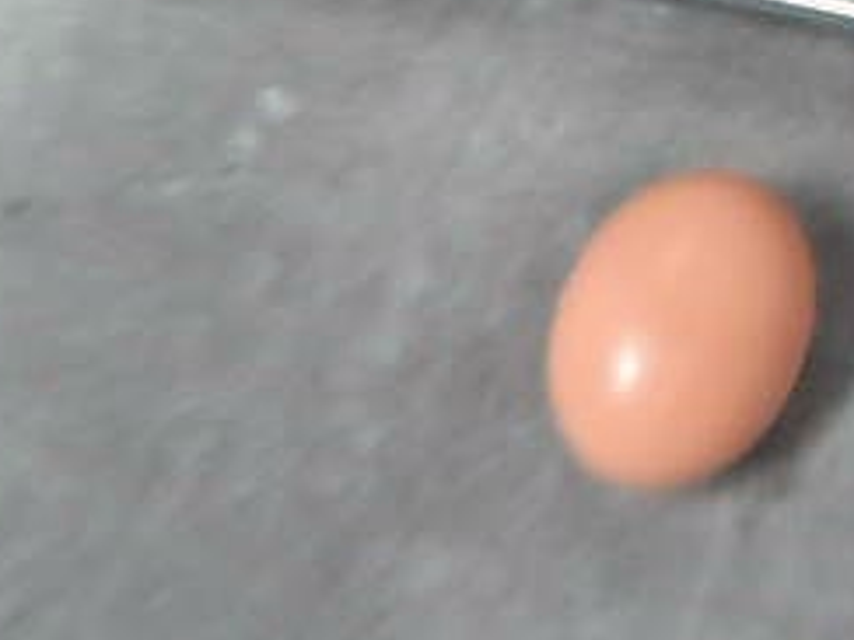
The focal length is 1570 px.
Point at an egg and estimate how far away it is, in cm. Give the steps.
Location: (684, 309)
Endpoints: (680, 176), (680, 484)
Size in the image = 484 - 176 = 308 px
Physical size ≈ 5.5 cm
Depth = focal length · physical size / size in the image = 1570 · 5.5 / 308 = 28.0 cm
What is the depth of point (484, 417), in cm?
31.0
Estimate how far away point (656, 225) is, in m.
0.276
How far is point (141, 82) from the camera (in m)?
0.382
